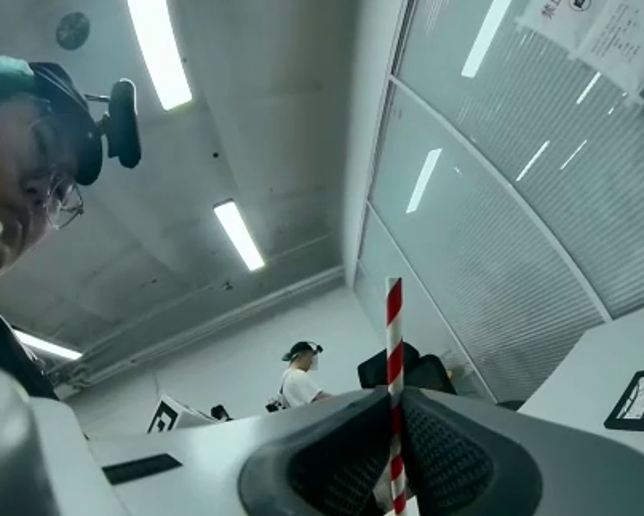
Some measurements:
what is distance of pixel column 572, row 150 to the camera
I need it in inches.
18.0 inches from the camera.
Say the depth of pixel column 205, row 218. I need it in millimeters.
Around 3289 millimeters.
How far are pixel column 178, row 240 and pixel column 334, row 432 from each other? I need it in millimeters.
About 3909 millimeters, straight-line.
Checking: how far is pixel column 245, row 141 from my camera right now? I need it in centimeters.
Around 259.0 centimeters.
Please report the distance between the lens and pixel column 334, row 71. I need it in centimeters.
I'd say 209.4 centimeters.
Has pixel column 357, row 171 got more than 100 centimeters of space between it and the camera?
Yes
